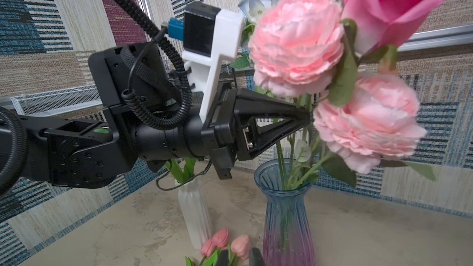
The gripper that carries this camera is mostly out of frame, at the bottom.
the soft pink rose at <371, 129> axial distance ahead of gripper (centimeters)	6.9
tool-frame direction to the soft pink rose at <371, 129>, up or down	up
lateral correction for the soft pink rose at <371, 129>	right
